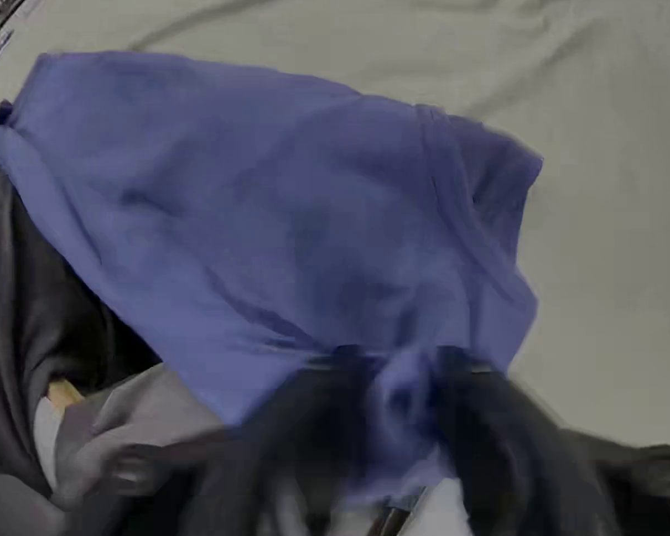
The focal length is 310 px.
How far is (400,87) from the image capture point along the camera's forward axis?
6.96 inches

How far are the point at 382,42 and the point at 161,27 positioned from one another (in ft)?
0.746

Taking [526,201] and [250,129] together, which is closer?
[526,201]

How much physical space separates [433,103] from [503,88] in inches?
2.22

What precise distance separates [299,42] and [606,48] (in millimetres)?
289

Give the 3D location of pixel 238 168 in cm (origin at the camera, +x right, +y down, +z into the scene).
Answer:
(-7.1, -6.7, 21.3)

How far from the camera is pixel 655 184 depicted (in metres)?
0.141

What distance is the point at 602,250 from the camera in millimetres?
146

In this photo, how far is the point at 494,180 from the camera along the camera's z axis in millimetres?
161

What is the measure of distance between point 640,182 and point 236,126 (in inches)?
12.01

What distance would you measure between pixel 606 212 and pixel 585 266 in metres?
0.042

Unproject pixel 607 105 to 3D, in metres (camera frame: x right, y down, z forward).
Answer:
(0.211, -0.121, 0.156)

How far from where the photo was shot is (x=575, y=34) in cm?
17.0

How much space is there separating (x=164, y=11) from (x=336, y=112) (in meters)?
0.251

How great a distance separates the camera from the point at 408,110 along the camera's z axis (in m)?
0.172

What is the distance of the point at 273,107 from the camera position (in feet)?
0.689

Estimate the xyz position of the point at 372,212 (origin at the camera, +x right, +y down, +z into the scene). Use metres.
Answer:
(0.023, -0.034, 0.189)

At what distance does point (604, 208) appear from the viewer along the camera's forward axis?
14.7 cm

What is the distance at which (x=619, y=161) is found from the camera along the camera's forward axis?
149 millimetres

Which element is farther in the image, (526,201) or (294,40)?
(294,40)

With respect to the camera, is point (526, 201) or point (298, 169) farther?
point (298, 169)
